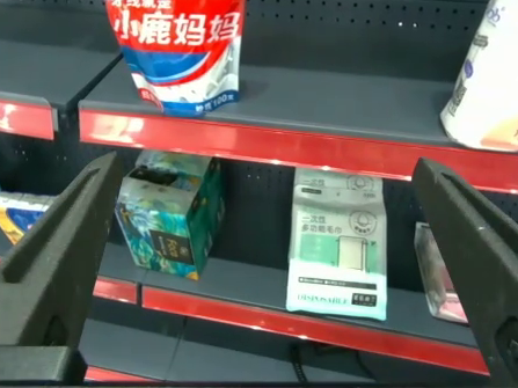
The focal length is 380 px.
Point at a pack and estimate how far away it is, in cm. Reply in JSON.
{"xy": [176, 9], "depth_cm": 35.8}
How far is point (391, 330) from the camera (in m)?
0.635
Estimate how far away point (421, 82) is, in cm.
47.5
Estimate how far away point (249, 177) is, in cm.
81.8
